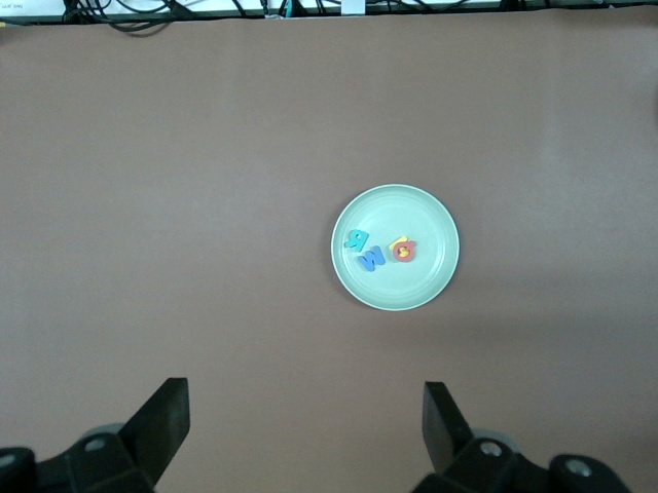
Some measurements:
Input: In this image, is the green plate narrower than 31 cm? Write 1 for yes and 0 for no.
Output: 1
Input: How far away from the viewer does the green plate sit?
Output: 64.8 cm
